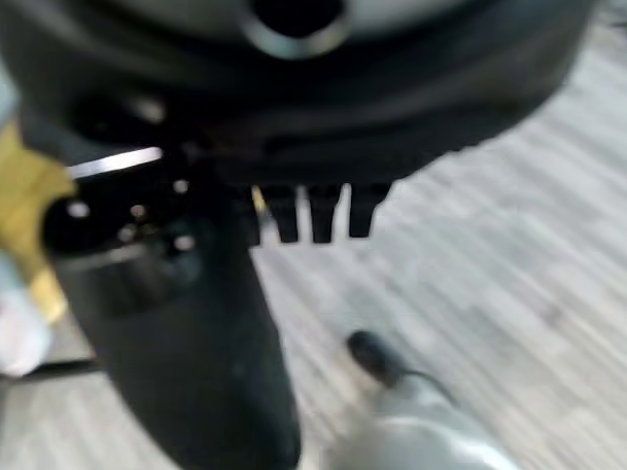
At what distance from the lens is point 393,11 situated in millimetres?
43

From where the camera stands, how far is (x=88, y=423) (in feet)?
2.26

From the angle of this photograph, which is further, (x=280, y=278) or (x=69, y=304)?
(x=280, y=278)

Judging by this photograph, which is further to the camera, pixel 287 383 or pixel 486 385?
pixel 486 385

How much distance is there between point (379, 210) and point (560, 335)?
1.183ft

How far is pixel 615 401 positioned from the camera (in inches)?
17.51

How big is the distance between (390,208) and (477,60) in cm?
57.7

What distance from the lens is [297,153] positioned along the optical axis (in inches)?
2.43

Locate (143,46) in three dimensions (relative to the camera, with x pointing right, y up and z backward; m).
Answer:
(-0.023, 0.026, -0.044)

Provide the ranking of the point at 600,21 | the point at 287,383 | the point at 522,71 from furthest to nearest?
1. the point at 600,21
2. the point at 287,383
3. the point at 522,71

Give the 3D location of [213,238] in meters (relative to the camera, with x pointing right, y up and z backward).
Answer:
(-0.021, -0.001, -0.066)

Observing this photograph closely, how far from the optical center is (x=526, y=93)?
0.174 ft

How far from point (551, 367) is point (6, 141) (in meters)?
0.89

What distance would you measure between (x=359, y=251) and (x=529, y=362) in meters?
0.33

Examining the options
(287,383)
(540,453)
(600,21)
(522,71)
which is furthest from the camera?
(600,21)

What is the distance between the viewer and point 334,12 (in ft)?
0.14

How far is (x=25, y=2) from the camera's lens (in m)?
0.04

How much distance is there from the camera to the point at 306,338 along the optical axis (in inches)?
23.57

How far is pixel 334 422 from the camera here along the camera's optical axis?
551 millimetres

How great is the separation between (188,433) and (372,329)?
1.732 ft

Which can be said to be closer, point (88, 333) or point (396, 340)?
point (88, 333)

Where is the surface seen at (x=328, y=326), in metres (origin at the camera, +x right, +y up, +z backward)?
(0.029, -0.177, -0.591)

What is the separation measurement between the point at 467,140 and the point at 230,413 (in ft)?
0.27
